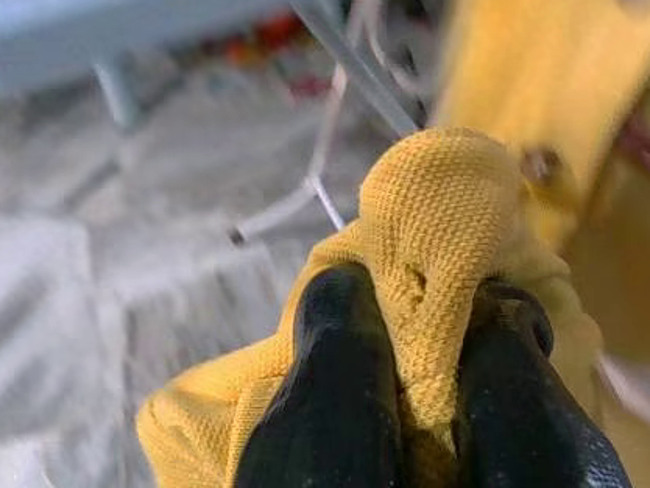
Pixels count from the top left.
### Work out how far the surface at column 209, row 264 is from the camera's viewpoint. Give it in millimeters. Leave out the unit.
1268

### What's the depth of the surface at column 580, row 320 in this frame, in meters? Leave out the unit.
0.109

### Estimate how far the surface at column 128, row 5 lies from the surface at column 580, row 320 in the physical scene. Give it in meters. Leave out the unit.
0.412

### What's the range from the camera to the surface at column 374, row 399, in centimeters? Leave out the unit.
6.1

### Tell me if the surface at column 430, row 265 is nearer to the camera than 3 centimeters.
no

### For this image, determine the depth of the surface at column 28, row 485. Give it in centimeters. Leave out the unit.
98.9

